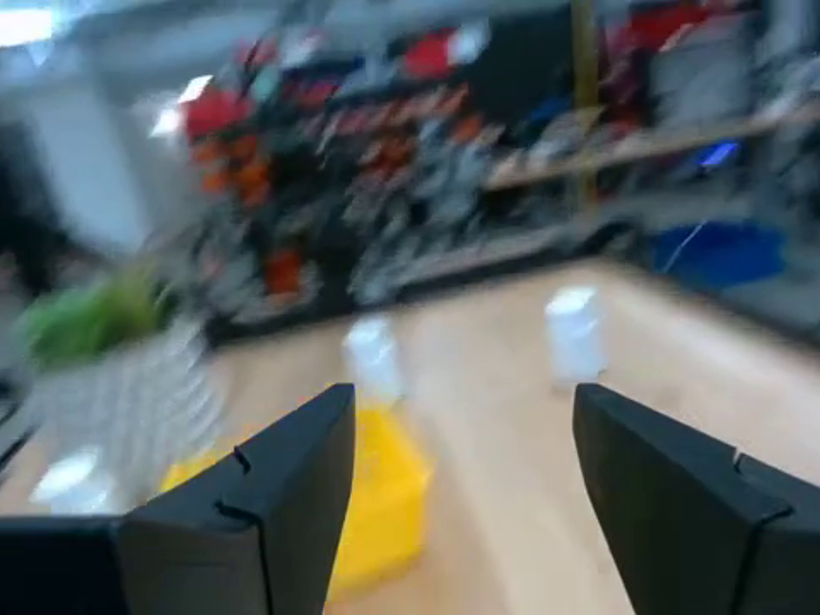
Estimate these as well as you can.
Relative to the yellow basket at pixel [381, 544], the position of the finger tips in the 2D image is higher.
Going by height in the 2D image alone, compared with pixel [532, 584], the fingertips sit higher.
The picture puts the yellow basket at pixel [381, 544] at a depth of 30 cm.
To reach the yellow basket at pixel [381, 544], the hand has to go left.
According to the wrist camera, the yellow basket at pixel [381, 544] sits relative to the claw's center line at 17 cm down.
